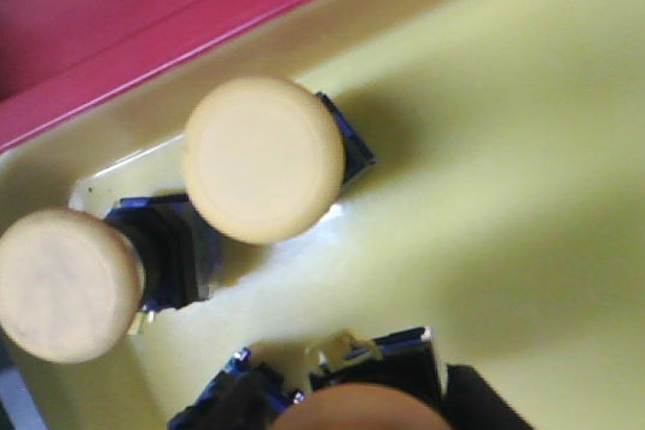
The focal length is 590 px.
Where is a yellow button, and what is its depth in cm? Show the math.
Location: (263, 162)
Edges: (264, 77), (264, 243)
Span in the image = 243 − 77 = 166 px
Actual span ≈ 3.8 cm
Depth = focal length × actual span ÷ span in the image = 590 × 3.8 ÷ 166 = 13.5 cm
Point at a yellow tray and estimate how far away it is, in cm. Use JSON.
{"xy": [545, 214], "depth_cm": 20.9}
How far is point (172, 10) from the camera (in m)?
0.211
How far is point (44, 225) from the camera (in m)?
0.146
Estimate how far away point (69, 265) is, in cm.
14.6
